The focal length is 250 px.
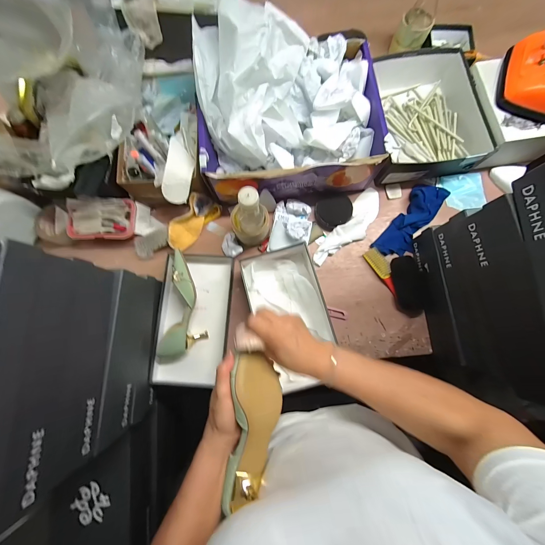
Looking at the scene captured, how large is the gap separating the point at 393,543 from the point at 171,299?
57.6 cm

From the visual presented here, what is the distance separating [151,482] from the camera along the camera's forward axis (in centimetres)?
55.8

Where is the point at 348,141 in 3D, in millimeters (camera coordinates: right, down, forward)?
(172, -296, 554)

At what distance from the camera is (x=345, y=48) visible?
1.778 feet

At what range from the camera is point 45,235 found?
25.04 inches

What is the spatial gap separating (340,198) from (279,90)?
27.6 cm

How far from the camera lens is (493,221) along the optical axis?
1.218ft

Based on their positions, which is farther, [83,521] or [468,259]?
[83,521]

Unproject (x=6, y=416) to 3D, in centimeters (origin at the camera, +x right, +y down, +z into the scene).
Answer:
(-27.0, 14.6, 24.9)

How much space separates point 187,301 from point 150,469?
0.395 m

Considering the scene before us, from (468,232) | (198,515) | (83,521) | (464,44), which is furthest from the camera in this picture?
(464,44)

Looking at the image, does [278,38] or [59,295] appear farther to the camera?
[278,38]

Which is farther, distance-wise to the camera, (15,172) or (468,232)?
(15,172)

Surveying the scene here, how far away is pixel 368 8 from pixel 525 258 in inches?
45.45

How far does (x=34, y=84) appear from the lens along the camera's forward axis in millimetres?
533

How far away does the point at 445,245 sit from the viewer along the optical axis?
50.5 centimetres

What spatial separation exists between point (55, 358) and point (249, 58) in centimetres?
57.7

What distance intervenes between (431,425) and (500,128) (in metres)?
0.654

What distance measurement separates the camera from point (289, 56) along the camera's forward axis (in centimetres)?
50.2

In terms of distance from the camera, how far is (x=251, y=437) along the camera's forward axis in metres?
0.321

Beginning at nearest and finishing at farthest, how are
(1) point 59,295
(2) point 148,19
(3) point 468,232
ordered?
(1) point 59,295 < (3) point 468,232 < (2) point 148,19

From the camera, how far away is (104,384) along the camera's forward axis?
15.94 inches

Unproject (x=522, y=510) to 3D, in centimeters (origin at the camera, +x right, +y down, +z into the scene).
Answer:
(18.2, 17.4, 17.9)
